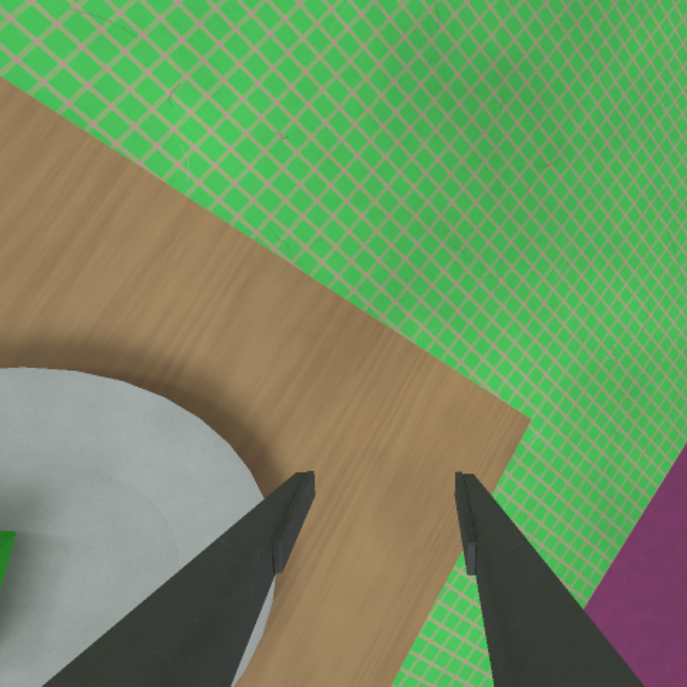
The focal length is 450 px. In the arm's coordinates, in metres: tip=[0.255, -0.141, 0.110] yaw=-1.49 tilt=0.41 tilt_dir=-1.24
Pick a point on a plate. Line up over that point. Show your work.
Plate: at (83, 505)
Going straight down, the gripper lands at: (344, 436)
Error right in the picture ≈ -0.092 m
Error up in the picture ≈ -0.014 m
Picture right, in the arm's axes = (cos(yaw), sin(yaw)) = (cos(-1.49), sin(-1.49)) = (0.081, -0.997)
Picture up, in the arm's axes = (-sin(yaw), cos(yaw)) = (0.997, 0.081)
Move = error right × picture right + error up × picture up = -0.092 × (0.081, -0.997) + (-0.014) × (0.997, 0.081) = (-0.021, 0.091) m
Target = tip + move = (0.255, -0.141) + (-0.021, 0.091) = (0.234, -0.050) m
Distance to move = √((-0.021)² + 0.091²) = 0.093 m
Lined up to begin with (within 0.02 m)? 0.093 ≥ 0.02, so no
